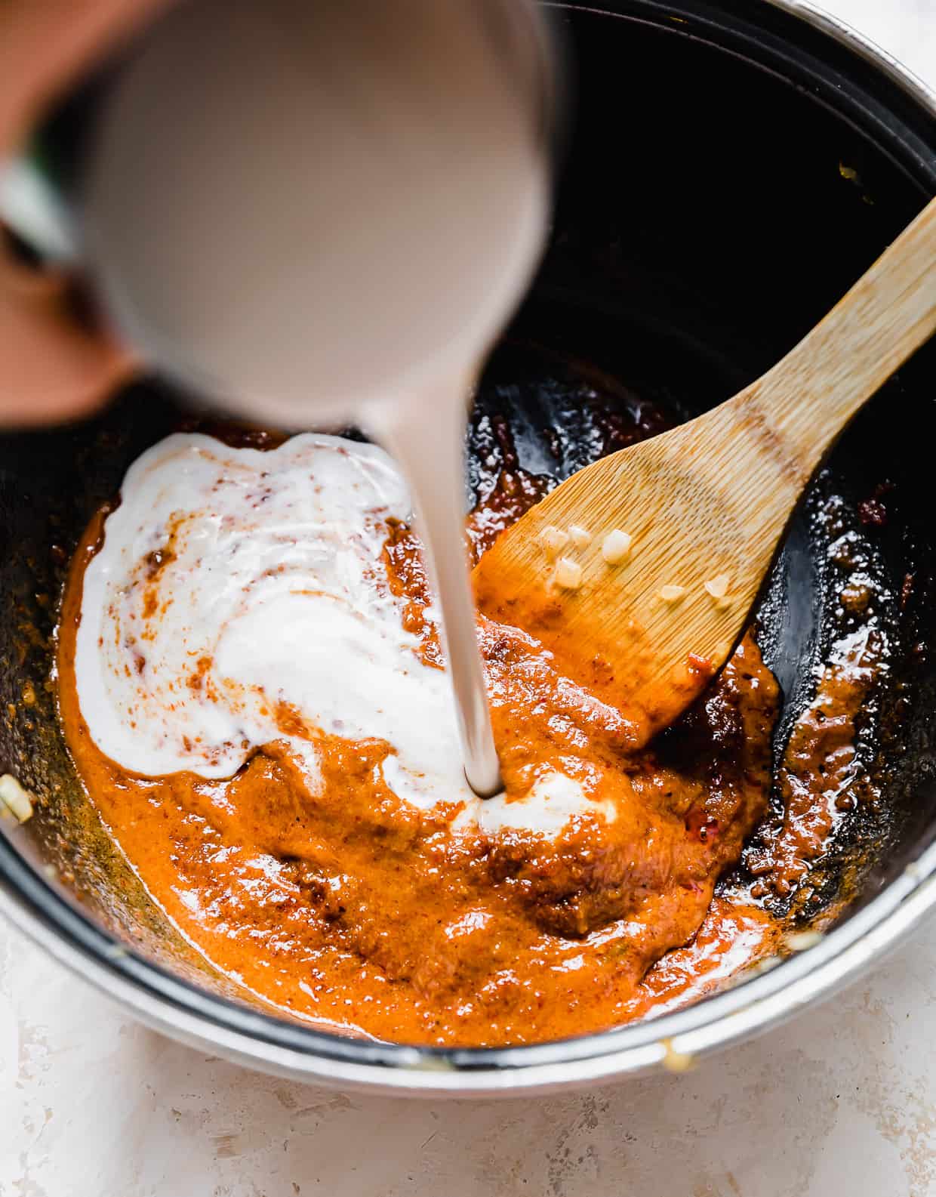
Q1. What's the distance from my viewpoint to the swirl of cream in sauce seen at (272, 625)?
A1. Along the camera's viewing axis, the swirl of cream in sauce seen at (272, 625) is 0.370 metres out.

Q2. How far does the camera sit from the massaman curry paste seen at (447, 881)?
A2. Along the camera's viewing axis, the massaman curry paste seen at (447, 881) is 0.336 metres out.

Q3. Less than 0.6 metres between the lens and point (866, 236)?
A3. yes

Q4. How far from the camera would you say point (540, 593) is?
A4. From the viewpoint of this photo, point (540, 593) is 0.362 metres away.

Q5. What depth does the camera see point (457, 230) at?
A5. The z-distance from the camera to point (457, 230) is 0.248 metres.

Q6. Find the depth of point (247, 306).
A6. As far as I can tell, point (247, 306) is 0.244 metres from the camera.

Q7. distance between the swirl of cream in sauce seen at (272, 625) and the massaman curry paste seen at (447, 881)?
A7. Taking depth into account, the swirl of cream in sauce seen at (272, 625) and the massaman curry paste seen at (447, 881) are 0.075 metres apart.

